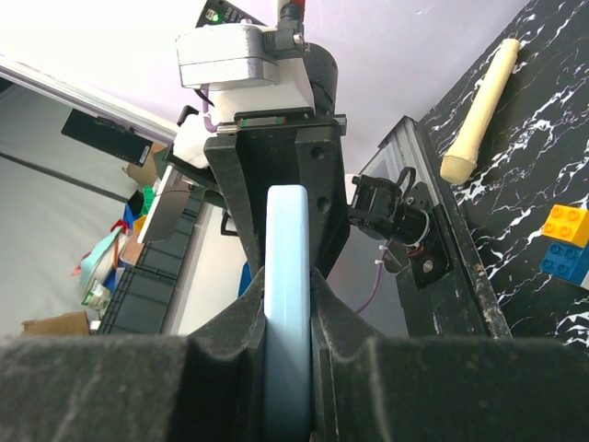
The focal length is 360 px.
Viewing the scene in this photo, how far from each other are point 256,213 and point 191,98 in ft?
2.132

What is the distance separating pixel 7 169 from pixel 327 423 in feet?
11.748

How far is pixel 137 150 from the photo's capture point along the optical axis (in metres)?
0.948

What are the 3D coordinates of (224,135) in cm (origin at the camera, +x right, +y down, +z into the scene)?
(-4.3, -5.3, 21.7)

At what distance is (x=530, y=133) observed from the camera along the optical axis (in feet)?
1.570

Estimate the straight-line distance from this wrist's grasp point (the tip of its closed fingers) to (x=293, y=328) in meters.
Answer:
0.060

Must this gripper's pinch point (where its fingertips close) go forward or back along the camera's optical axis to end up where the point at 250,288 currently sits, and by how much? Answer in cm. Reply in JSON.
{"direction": "back", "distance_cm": 3.6}

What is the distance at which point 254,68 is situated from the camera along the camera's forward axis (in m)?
0.165

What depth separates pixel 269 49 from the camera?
0.541ft

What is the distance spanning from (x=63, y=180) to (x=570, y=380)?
11.547 ft

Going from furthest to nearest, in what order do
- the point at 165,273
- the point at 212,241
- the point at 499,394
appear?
1. the point at 212,241
2. the point at 165,273
3. the point at 499,394

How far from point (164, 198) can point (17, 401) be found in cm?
103.3

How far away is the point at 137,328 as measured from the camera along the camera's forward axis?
7.116 ft

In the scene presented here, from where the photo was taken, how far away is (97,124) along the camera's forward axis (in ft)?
2.847

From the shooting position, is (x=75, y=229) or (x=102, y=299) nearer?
(x=102, y=299)

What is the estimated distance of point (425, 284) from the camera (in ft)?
1.807

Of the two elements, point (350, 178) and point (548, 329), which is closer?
point (548, 329)

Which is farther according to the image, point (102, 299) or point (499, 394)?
point (102, 299)

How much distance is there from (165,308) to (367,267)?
76.35 inches

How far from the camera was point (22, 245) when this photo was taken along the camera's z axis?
2.535m

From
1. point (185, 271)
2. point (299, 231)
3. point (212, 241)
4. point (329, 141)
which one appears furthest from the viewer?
point (212, 241)

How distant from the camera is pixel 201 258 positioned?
2.734m

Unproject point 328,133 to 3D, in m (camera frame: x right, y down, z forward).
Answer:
(0.018, -0.050, 0.198)

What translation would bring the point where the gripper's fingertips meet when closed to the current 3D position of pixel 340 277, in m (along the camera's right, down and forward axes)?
(0.103, 0.098, 0.652)

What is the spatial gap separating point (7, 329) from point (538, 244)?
9.182 ft

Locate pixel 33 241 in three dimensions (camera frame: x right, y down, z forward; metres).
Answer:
(-1.888, 0.123, 2.576)

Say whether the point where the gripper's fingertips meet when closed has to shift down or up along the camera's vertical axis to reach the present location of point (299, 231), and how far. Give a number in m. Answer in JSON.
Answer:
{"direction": "up", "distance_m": 0.018}
